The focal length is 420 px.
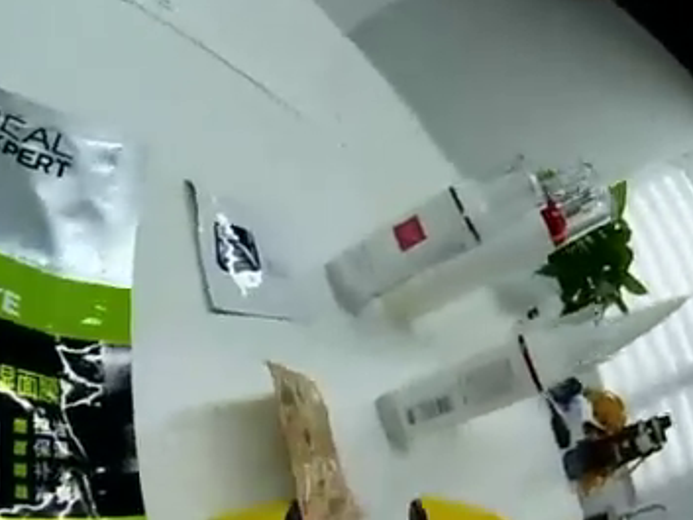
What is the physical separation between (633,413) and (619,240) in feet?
5.367

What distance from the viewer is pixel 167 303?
0.424 feet

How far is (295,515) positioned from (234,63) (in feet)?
0.925

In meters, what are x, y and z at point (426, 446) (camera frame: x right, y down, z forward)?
(0.050, 0.113, 0.232)

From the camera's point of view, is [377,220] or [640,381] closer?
[377,220]

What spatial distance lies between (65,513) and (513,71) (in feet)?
10.073

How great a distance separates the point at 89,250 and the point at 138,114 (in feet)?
0.261

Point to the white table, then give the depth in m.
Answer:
(289, 73), 0.359 m

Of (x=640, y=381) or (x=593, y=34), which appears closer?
(x=640, y=381)

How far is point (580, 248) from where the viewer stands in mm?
770

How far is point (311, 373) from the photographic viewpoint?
0.175 m

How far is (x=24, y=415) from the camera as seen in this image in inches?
2.69

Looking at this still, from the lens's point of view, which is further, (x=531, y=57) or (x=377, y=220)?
(x=531, y=57)

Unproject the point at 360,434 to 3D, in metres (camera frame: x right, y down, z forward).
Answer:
(0.006, 0.081, 0.181)

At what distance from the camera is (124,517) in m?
0.076

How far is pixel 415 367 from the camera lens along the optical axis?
272 mm

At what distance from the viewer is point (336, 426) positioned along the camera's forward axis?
17.0 cm

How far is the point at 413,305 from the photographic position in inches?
11.10
